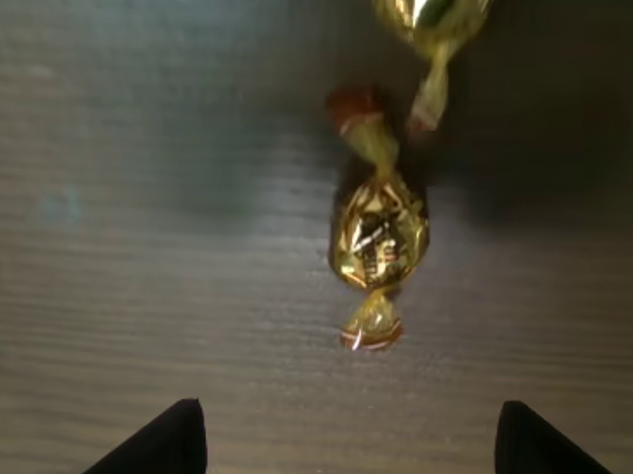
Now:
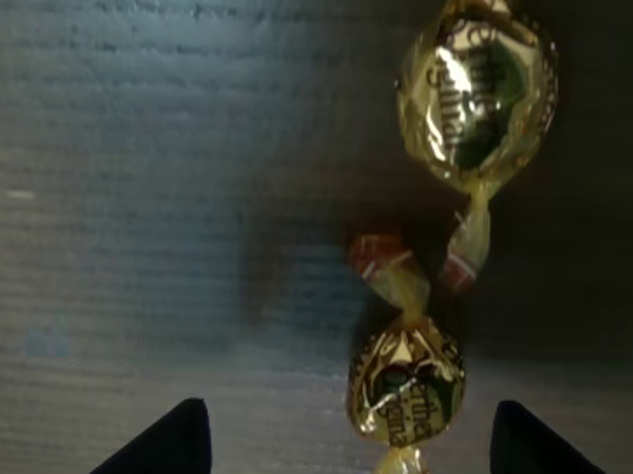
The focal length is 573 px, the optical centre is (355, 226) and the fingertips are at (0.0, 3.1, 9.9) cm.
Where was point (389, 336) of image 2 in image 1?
[364, 189]
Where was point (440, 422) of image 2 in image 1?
[407, 263]
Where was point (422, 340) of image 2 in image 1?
[392, 193]
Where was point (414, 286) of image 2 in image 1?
[385, 145]
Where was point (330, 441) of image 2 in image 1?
[315, 301]
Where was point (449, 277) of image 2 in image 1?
[414, 131]
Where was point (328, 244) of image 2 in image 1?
[312, 115]
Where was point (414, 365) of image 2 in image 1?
[385, 211]
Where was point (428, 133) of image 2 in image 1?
[394, 1]
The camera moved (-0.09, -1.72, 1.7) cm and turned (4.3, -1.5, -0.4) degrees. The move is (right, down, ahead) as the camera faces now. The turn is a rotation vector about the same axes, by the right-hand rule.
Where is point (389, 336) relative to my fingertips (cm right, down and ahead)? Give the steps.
Same point in image 1: (364, 189)
Lens distortion: small
Without the rotation = (364, 189) rotated by (-4.3, 1.5, 0.4) degrees = (379, 232)
Shift in y = 232 - 336 = -104 px
Pixels from centre = 232 - 226 = 6 px
Depth = (focal length · move down - pixels from centre · move ahead) / shift = (573 · (-1.72) - 6 · 1.7) / (-104) = (-985.56 - 10.2) / (-104) = -995.76 / (-104) = 9.6 cm
Right of the camera = (x - centre x) · depth / focal length = (389 - 355) · 9.6 / 573 = 0.6 cm
Down from the camera = (y - centre y) · depth / focal length = (336 - 226) · 9.6 / 573 = 1.8 cm
Offset = (right, down, depth) - fingertips = (0.6, 1.8, 9.6) - (0.0, 3.1, 9.9) = (0.6, -1.3, -0.3) cm
Between the fingers? maybe
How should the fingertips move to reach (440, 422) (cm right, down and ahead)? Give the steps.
Same point in image 1: (407, 263)
Lens distortion: small
Without the rotation = (407, 263) rotated by (-4.3, 1.5, 0.4) degrees = (422, 307)
Shift in y = 307 - 422 = -115 px
Pixels from centre = 307 - 226 = 81 px
Depth = (focal length · move down - pixels from centre · move ahead) / shift = (573 · (-1.72) - 81 · 1.7) / (-115) = (-985.56 - 137.7) / (-115) = -1123.26 / (-115) = 9.8 cm
Right of the camera = (x - centre x) · depth / focal length = (440 - 355) · 9.8 / 573 = 1.5 cm
Down from the camera = (y - centre y) · depth / focal length = (422 - 226) · 9.8 / 573 = 3.4 cm
Offset = (right, down, depth) - fingertips = (1.5, 3.4, 9.8) - (0.0, 3.1, 9.9) = (1.5, 0.3, -0.1) cm
Between the fingers? yes
